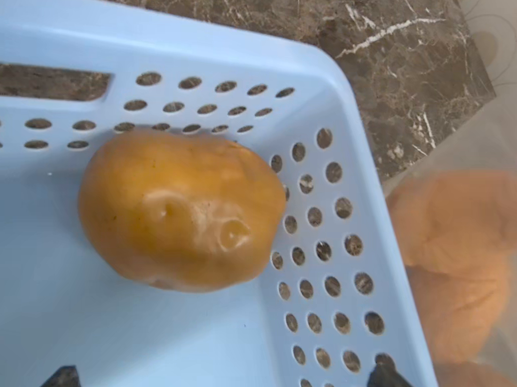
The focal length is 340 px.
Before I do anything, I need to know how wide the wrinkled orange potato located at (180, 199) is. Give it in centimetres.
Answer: I'd say 5.6 centimetres.
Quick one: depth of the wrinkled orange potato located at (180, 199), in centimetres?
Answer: It's roughly 11.9 centimetres from the lens.
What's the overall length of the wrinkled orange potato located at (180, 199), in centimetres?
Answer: My estimate is 7.9 centimetres.
